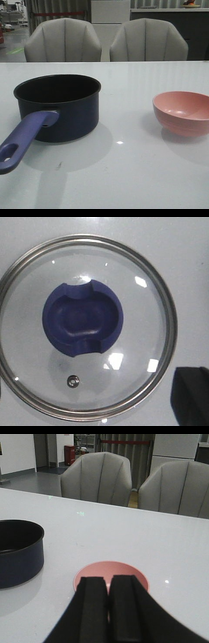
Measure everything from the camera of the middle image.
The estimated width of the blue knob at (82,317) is 61 mm.
